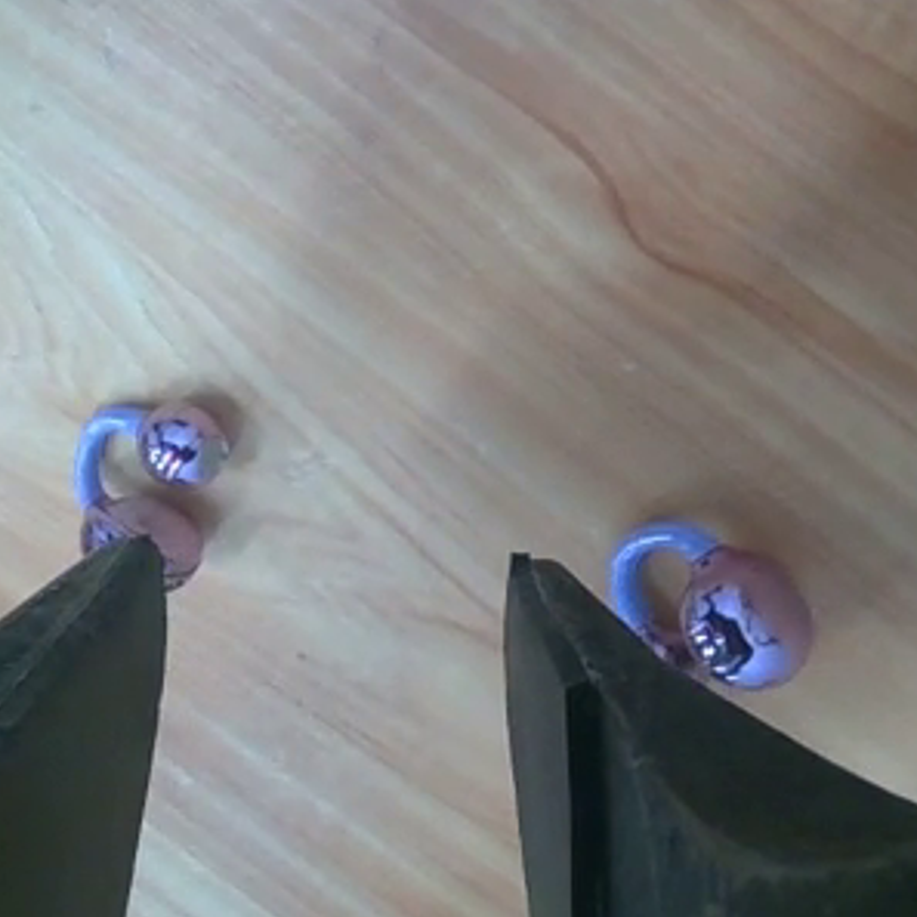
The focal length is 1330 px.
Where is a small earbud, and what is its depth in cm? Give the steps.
Pixel: (736, 637)
Endpoints: (612, 564), (807, 650)
Span in the image = √((807 − 612)² + (650 − 564)²) = 213 px
True span ≈ 2.8 cm
Distance from the camera = focal length × true span ÷ span in the image = 1330 × 2.8 ÷ 213 = 17.5 cm
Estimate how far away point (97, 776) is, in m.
0.12
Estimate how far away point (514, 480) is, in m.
0.18
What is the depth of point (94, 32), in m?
0.18
